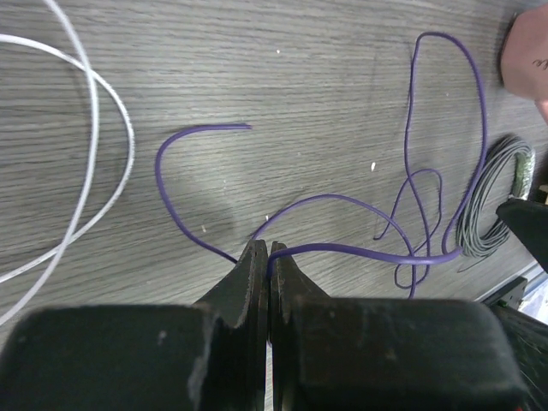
Along the camera's viewing axis, pixel (306,226) is 191 mm out.
Of pixel (477,44) and pixel (74,46), the shallower in depth is pixel (74,46).
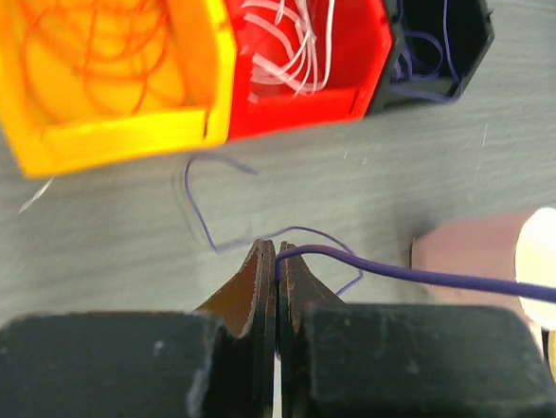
Along the camera's viewing axis, pixel (171,75) is 269 mm out.
Of pixel (159,150) and pixel (358,291), the shallower in depth is pixel (159,150).
